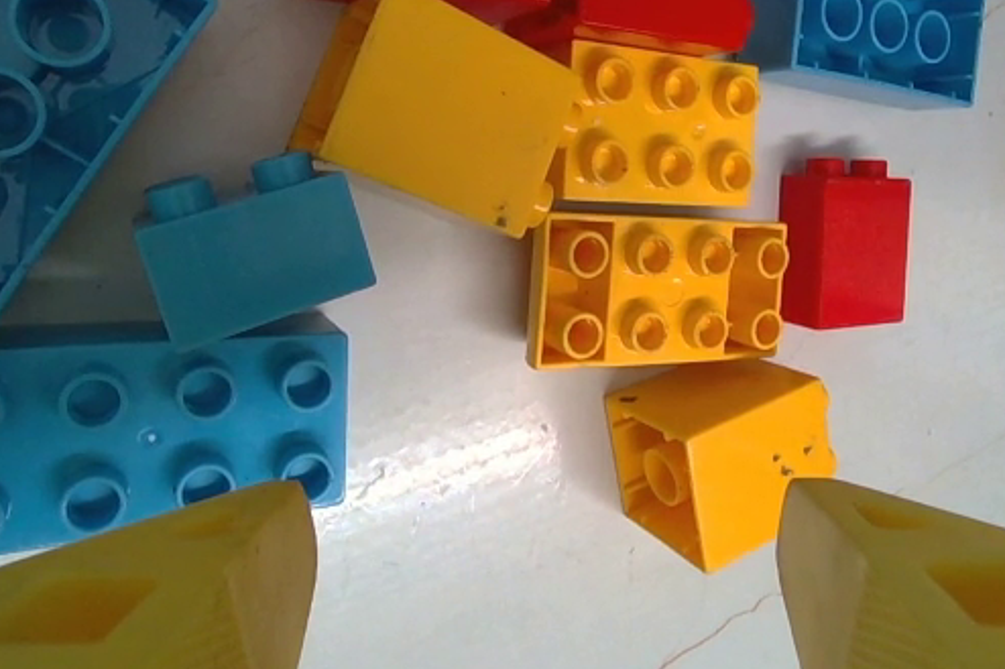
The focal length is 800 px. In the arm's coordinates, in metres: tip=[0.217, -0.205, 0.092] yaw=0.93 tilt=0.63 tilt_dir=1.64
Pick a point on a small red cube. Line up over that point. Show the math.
Small red cube: at (843, 242)
Where the gripper would land: (360, 380)
Error right in the picture: about 0.118 m
Error up in the picture: about 0.023 m
Picture right, in the arm's axes = (cos(yaw), sin(yaw)) = (cos(0.93), sin(0.93)) = (0.598, 0.802)
Picture up, in the arm's axes = (-sin(yaw), cos(yaw)) = (-0.802, 0.598)
Move = error right * picture right + error up * picture up = 0.118 * (0.598, 0.802) + 0.023 * (-0.802, 0.598) = (0.052, 0.108) m
Goal = tip + move = (0.217, -0.205) + (0.052, 0.108) = (0.269, -0.097) m
Length of the move = sqrt(0.052^2 + 0.108^2) = 0.120 m
Lined up before moving (within 0.02 m)? 0.120 >= 0.02, so no
